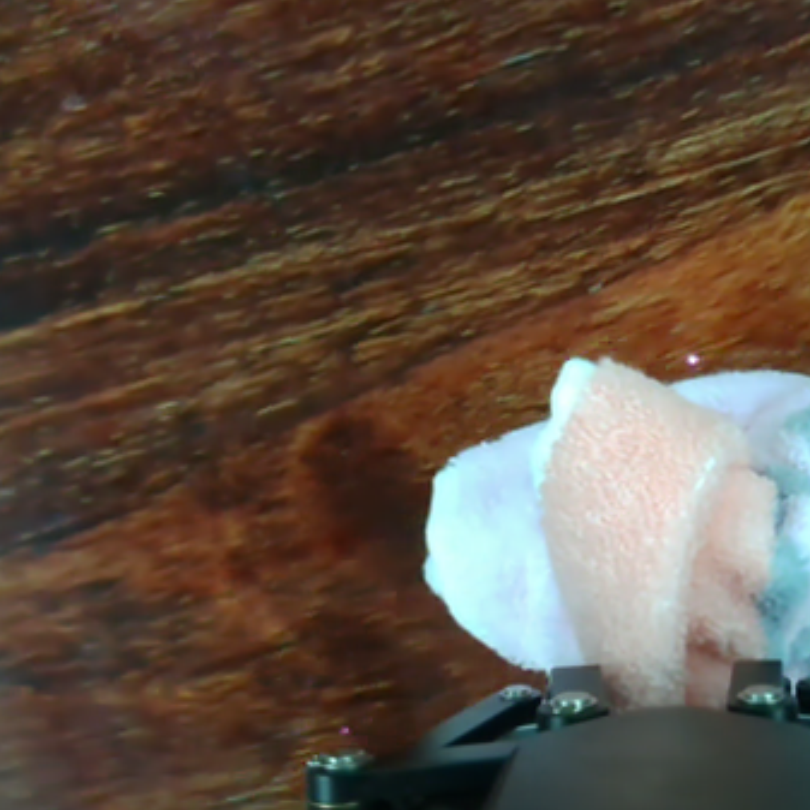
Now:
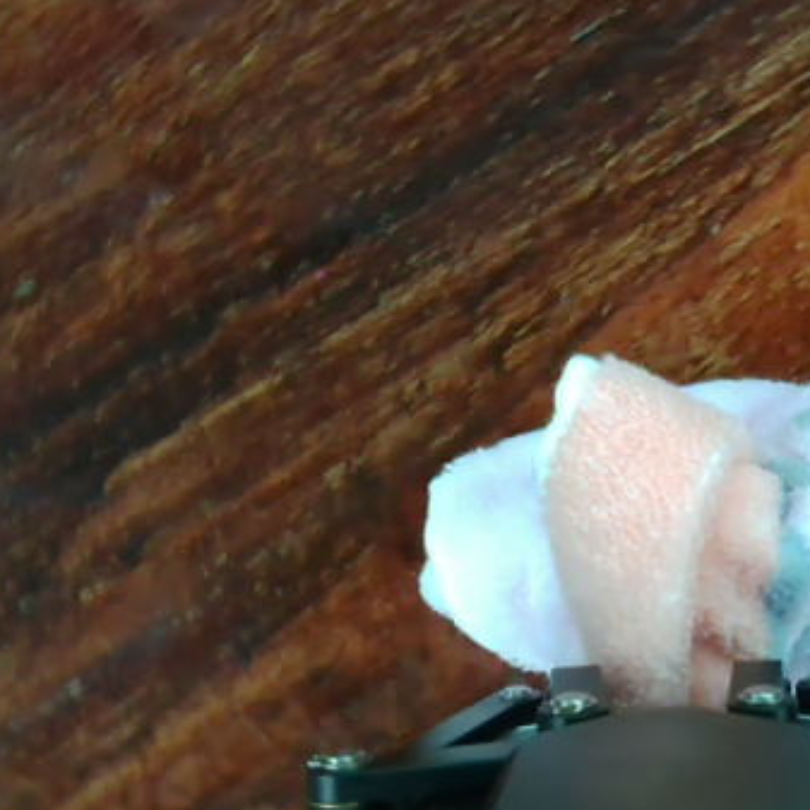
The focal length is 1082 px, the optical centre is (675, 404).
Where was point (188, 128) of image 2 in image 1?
[117, 45]
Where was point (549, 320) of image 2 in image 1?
[408, 326]
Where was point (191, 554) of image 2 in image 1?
[17, 438]
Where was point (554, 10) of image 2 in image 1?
[497, 26]
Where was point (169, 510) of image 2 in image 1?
[8, 395]
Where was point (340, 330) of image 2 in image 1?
[205, 276]
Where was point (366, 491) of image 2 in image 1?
[189, 433]
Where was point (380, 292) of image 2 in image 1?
[253, 251]
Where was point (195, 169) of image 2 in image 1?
[114, 85]
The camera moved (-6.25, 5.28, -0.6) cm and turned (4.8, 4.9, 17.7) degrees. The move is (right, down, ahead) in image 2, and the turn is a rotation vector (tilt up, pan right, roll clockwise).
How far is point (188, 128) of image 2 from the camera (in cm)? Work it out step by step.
Same point in image 1: (117, 45)
Lens distortion: small
With the camera's turn undone = (117, 45) rotated by (-4.8, -4.9, -17.7) degrees = (-67, 331)
Shift in x = -67 - 188 = -255 px
Pixels from centre = -67 - 675 = -742 px
Depth = (focal length * move right - pixels from centre * move ahead) / shift = (1082 * (-6.25) - (-742) * (-0.6)) / (-255) = (-6762.5 - 445.2) / (-255) = -7207.7 / (-255) = 28.3 cm
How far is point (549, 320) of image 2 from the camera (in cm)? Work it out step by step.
Same point in image 1: (408, 326)
Lens distortion: small
With the camera's turn undone = (408, 326) rotated by (-4.8, -4.9, -17.7) degrees = (311, 516)
Shift in x = 311 - 549 = -238 px
Pixels from centre = 311 - 675 = -364 px
Depth = (focal length * move right - pixels from centre * move ahead) / shift = (1082 * (-6.25) - (-364) * (-0.6)) / (-238) = (-6762.5 - 218.4) / (-238) = -6980.9 / (-238) = 29.3 cm
